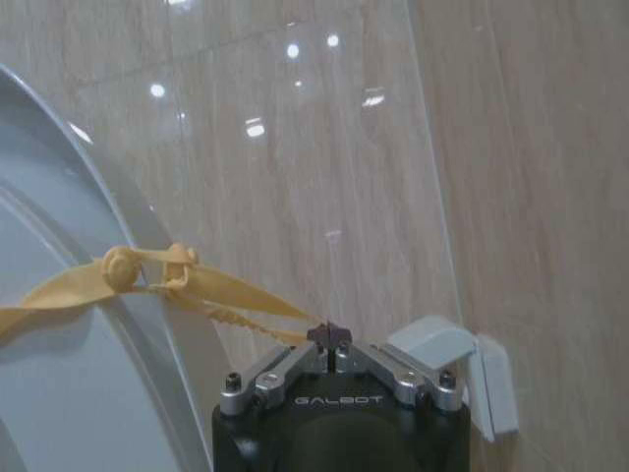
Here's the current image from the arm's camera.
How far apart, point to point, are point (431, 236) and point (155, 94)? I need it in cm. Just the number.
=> 58
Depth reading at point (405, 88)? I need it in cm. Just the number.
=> 62
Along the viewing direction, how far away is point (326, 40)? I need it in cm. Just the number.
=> 63
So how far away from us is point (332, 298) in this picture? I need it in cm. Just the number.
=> 61
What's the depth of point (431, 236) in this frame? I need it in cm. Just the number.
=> 60
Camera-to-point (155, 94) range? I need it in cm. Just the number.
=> 64
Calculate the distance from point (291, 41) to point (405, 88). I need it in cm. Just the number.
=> 24
